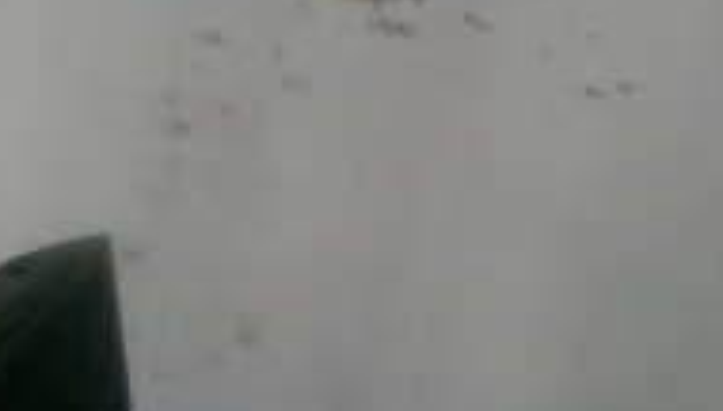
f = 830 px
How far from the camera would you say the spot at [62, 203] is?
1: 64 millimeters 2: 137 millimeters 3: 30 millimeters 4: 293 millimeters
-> 4
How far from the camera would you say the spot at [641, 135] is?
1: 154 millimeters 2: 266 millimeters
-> 2
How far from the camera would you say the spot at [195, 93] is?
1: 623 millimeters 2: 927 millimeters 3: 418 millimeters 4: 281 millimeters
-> 4
